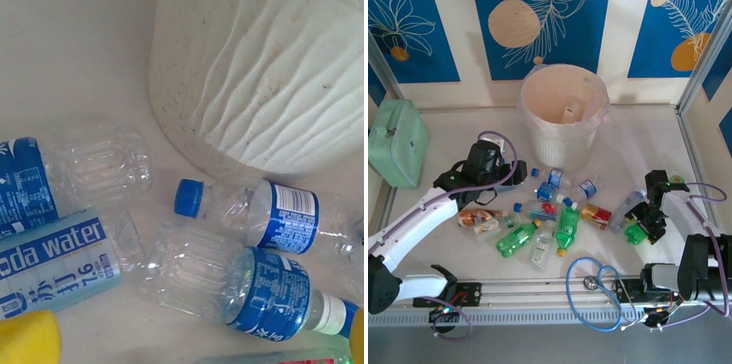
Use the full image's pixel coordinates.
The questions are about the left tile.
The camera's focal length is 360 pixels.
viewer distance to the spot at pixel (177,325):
27.9 cm
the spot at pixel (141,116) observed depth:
34.3 cm
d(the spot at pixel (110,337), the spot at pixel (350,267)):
20.4 cm
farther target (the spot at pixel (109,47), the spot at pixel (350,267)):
The spot at pixel (109,47)
